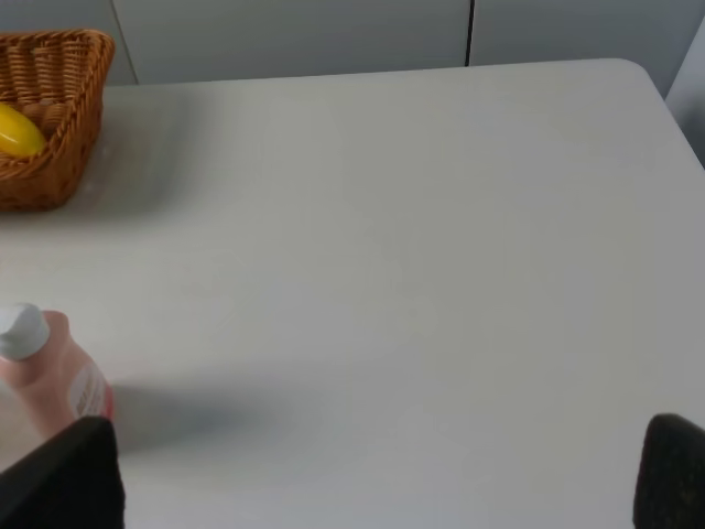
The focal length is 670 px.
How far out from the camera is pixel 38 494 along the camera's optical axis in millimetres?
96

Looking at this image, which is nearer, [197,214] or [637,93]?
[197,214]

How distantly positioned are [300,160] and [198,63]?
0.242 meters

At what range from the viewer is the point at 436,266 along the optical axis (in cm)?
49.2

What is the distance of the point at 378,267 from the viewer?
1.614 ft

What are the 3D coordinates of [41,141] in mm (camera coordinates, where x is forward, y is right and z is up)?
(558, -258, 102)

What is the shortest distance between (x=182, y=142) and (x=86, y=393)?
0.921ft

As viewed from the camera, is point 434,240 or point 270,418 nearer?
point 270,418

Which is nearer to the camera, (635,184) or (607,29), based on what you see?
(635,184)

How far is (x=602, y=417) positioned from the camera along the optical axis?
16.13 inches

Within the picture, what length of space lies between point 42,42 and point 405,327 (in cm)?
42.8

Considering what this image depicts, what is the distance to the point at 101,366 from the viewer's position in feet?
1.445

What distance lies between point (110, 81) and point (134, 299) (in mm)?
378

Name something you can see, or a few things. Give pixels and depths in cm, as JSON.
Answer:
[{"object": "pink bottle", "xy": [44, 379], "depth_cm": 34.7}, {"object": "basket", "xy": [56, 144], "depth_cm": 50.0}]

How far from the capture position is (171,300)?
1.560ft

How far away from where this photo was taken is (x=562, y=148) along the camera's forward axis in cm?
58.0

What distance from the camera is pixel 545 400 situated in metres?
0.418

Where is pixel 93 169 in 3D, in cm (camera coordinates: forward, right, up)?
(57.4, -22.2, 8.2)
